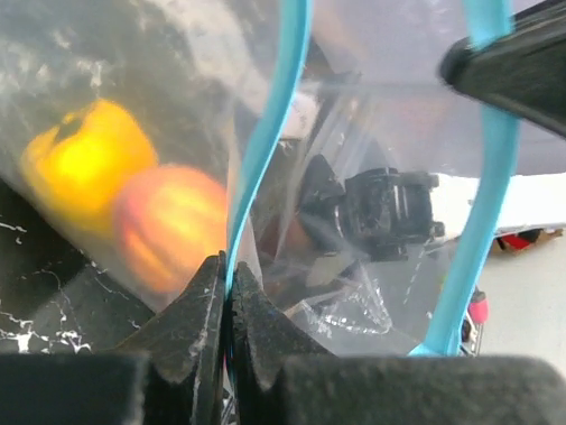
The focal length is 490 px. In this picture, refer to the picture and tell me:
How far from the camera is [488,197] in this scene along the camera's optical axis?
202mm

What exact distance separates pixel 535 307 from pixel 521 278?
0.711 feet

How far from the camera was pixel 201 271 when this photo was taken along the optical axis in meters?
0.127

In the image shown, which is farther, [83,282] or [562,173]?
[562,173]

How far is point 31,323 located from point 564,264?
3.036 m

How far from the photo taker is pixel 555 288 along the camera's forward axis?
2730 mm

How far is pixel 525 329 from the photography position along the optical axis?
104.46 inches

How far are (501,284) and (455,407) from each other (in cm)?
317.0

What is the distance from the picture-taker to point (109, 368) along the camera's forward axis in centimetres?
3.2

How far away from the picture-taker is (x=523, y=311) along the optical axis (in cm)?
272.8

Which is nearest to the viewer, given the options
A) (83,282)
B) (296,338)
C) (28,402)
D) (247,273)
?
(28,402)

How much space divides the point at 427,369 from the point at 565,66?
164 mm

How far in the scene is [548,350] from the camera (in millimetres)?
2510

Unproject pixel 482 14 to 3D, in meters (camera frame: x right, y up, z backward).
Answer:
(0.065, 0.065, -0.164)

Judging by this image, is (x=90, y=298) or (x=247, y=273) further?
(x=90, y=298)

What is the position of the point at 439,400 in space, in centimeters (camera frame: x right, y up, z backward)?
(1.0, -1.2, -3.3)

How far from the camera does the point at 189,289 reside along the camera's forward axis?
0.367 feet

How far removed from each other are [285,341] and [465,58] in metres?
0.122

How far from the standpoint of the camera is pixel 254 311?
0.326ft

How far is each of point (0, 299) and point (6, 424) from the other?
1.016ft

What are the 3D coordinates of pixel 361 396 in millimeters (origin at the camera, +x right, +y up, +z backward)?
(5, -12, -33)

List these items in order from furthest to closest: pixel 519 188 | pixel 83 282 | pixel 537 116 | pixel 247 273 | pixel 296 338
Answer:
pixel 519 188 → pixel 83 282 → pixel 537 116 → pixel 247 273 → pixel 296 338

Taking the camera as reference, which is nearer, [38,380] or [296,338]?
[38,380]
